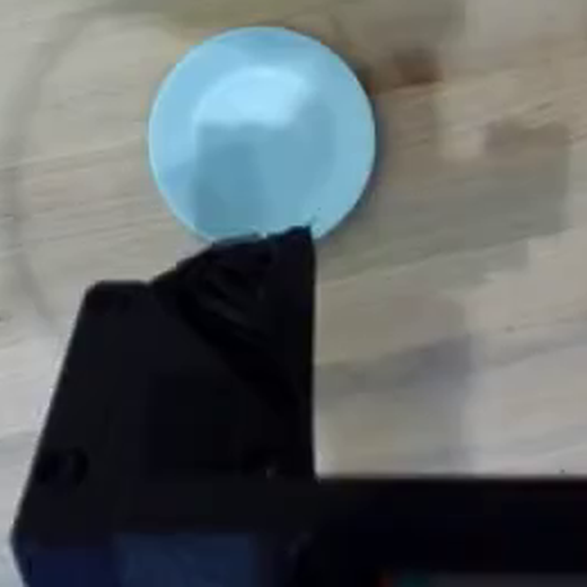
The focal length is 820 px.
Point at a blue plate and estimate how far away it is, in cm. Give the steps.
Location: (263, 123)
Edges: (150, 133), (373, 133)
Size in pixels = 373 - 150 = 223 px
Actual size ~ 11.4 cm
Depth = focal length * actual size / size in pixels = 820 * 11.4 / 223 = 41.9 cm
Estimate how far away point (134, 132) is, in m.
0.422
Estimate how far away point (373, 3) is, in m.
0.420
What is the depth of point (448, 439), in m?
0.453
